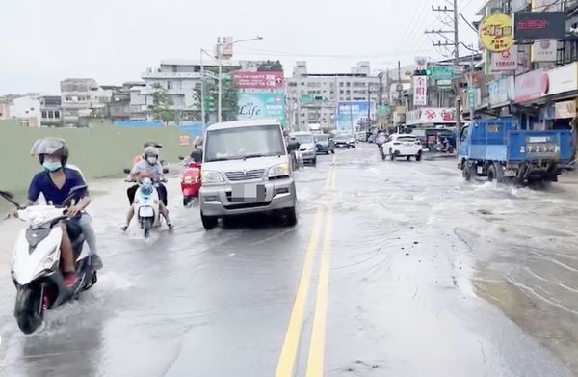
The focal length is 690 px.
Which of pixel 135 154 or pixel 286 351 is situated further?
pixel 135 154

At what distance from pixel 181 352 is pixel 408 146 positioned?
37.1 m

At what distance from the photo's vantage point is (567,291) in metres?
7.61

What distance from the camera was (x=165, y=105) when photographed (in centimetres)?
7544

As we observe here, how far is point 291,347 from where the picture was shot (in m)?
5.65

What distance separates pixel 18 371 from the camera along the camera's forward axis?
5.37m

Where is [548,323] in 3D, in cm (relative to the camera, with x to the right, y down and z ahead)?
(239, 124, 633)

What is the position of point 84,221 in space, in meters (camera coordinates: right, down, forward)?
(-2.24, 0.36, 7.54)

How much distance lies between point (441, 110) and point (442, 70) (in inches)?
770

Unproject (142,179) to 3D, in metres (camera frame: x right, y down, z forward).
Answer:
(-2.58, -0.15, 12.05)

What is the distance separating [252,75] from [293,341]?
224ft

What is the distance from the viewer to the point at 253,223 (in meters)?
13.5

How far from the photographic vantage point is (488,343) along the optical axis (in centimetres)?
570

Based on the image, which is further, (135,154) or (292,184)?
(135,154)

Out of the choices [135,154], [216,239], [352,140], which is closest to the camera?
[216,239]

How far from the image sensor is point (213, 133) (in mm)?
13453

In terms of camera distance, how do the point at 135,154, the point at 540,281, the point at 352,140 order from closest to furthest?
the point at 540,281 → the point at 135,154 → the point at 352,140

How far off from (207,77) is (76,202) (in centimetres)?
6579

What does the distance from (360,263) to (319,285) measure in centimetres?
146

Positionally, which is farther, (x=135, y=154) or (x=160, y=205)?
(x=135, y=154)

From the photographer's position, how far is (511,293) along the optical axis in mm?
7496

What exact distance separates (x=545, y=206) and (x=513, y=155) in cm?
462

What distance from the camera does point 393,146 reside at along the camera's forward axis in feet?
138
